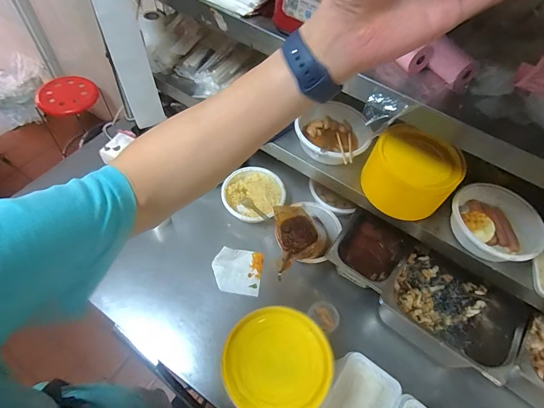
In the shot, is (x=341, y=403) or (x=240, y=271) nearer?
(x=341, y=403)

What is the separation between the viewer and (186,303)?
800mm

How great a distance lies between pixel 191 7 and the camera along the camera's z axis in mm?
658

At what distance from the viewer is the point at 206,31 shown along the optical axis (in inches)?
38.08

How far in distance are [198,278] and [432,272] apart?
1.989 ft

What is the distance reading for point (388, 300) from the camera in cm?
71.9

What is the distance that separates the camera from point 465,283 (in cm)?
88.3

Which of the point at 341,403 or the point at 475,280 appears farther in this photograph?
the point at 475,280

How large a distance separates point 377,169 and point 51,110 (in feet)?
5.85

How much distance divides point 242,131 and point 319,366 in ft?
1.29

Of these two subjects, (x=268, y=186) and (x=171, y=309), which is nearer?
(x=171, y=309)

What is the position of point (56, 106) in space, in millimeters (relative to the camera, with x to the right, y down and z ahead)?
(-1091, -494, 1712)

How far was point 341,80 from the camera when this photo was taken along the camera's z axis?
0.899 ft

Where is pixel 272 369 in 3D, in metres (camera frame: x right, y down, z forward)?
(0.001, 0.252, 0.516)

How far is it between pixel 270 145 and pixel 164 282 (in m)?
0.42

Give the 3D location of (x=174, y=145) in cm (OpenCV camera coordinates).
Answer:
(-9.1, -5.5, 31.9)

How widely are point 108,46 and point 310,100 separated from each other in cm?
70.9

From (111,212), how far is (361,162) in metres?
0.55

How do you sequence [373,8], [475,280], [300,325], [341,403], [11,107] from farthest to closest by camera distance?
1. [11,107]
2. [475,280]
3. [341,403]
4. [300,325]
5. [373,8]

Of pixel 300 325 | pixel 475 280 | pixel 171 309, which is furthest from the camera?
pixel 475 280

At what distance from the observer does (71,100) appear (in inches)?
67.23

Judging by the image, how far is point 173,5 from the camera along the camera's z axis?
680mm

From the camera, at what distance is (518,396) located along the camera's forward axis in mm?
763
